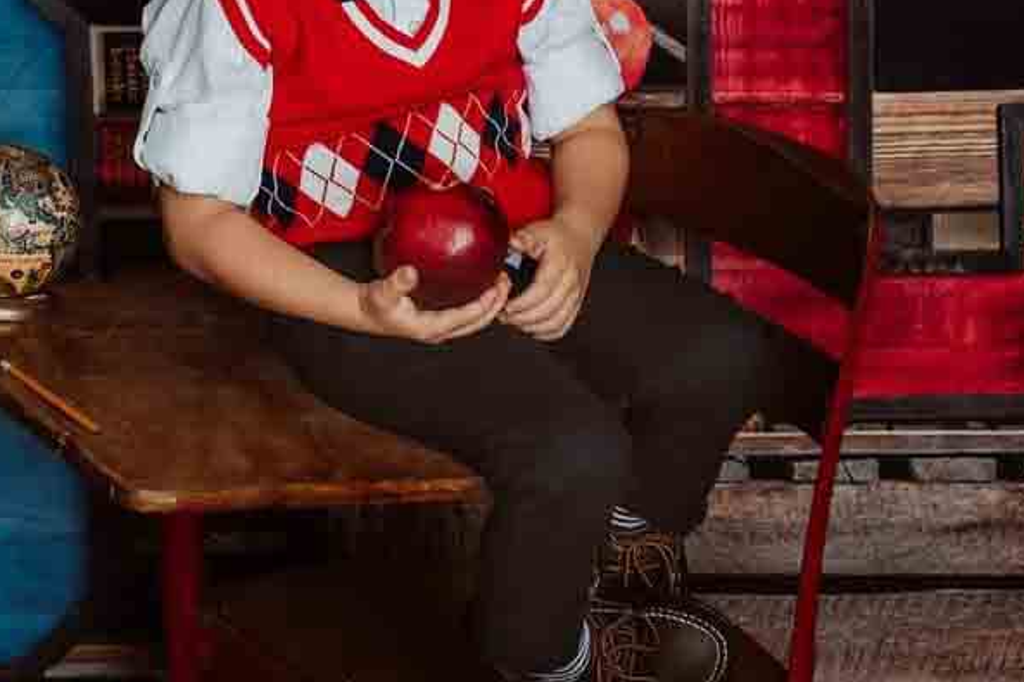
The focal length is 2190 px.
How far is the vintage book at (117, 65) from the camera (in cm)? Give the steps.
Edges: (114, 24), (119, 114)
Real span ~ 13.6 cm
Span in the image = sqrt((119 - 114)**2 + (114 - 24)**2) = 90 px
Depth = focal length * real span / span in the image = 2190 * 13.6 / 90 = 330.9 cm
